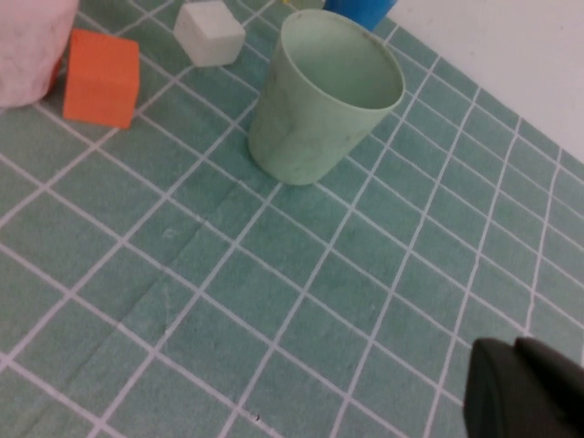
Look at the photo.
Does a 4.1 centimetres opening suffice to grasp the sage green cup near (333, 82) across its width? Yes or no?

no

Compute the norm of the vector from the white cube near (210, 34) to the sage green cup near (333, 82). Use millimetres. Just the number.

91

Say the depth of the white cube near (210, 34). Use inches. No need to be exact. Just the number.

15

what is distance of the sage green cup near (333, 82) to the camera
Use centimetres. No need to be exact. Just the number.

36

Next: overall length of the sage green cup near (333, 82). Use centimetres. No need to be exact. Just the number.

10

